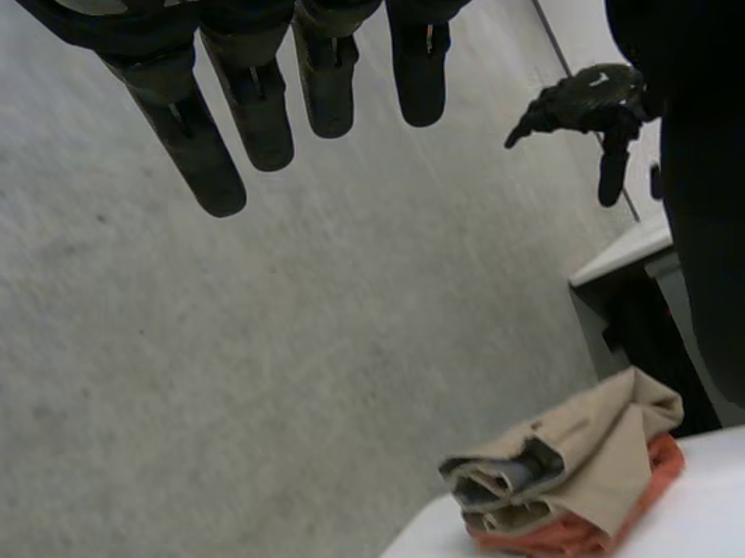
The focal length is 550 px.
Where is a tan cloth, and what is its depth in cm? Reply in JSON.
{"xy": [588, 443], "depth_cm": 56.0}
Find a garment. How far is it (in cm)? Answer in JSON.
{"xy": [570, 537], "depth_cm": 56.0}
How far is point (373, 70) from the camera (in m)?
1.272
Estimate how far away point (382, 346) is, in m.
0.999
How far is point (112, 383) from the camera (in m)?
0.633
